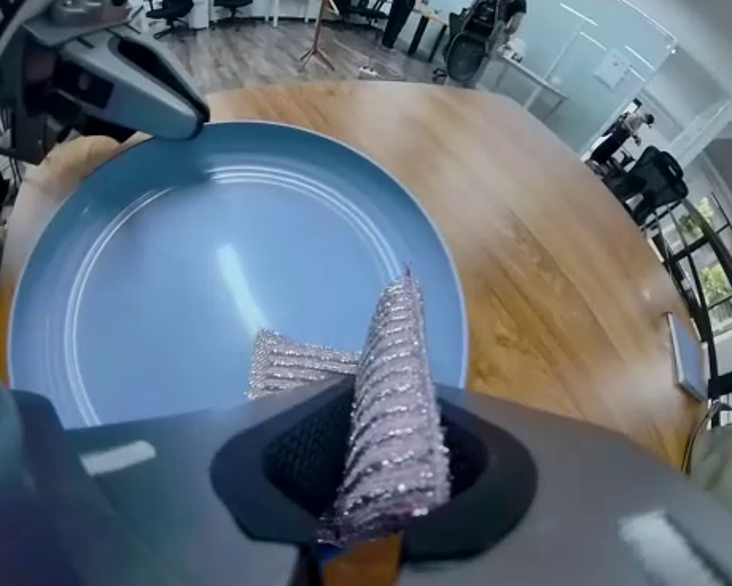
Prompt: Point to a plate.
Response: 186,269

